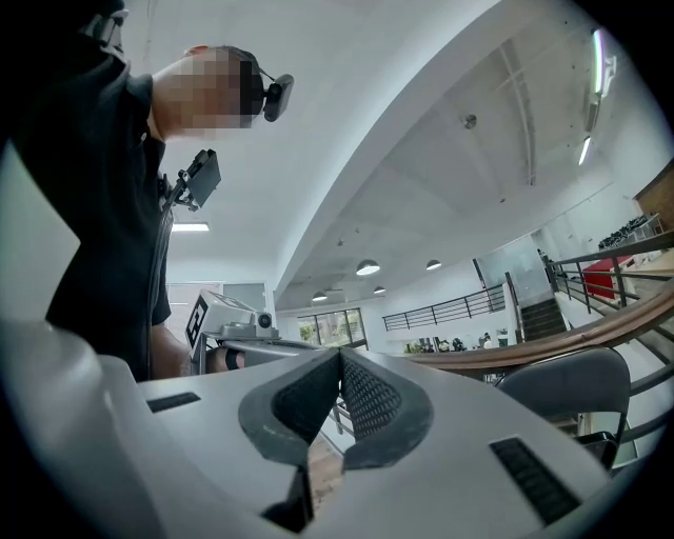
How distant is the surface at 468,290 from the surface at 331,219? 622.4 centimetres
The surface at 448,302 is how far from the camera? 565.5 centimetres
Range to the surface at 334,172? 104.9 centimetres
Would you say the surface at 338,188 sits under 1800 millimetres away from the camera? yep
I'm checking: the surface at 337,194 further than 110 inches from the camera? nope
